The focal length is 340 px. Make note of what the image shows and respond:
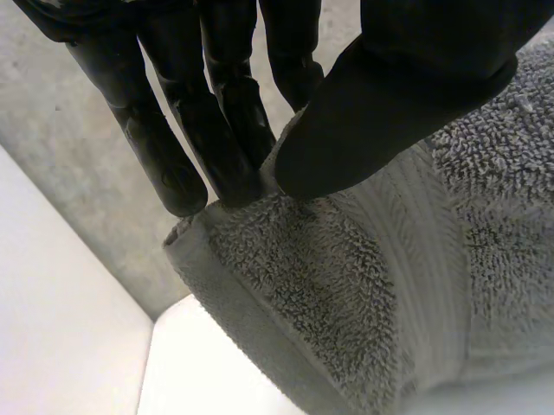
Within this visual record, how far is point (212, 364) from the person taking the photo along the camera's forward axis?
53.7 cm

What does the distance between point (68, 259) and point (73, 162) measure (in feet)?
0.632

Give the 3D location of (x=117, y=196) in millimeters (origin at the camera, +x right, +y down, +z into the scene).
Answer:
(-334, -29, 703)

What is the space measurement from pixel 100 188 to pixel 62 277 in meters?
0.194

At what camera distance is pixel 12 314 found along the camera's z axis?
0.446 meters

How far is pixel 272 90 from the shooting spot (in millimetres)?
714

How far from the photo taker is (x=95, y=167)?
0.678 m

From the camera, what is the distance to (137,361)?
2.053ft

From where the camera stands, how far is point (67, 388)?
0.453 metres

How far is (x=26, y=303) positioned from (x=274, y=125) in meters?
0.537

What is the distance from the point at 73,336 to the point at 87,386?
8.0cm

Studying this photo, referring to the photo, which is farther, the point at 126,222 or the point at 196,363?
the point at 126,222

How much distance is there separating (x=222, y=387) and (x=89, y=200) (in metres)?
0.462

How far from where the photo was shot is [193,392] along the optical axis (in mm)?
504

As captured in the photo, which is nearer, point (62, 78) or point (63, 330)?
point (63, 330)

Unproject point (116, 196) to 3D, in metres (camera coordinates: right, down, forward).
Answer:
(-0.335, -0.029, 0.703)

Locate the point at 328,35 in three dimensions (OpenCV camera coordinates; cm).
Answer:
(10.6, -36.9, 70.9)

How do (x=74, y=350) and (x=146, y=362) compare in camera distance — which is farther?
(x=146, y=362)

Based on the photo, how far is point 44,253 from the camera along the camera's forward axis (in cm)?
57.3

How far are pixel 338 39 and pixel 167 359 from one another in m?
0.723

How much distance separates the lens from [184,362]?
1.904 ft
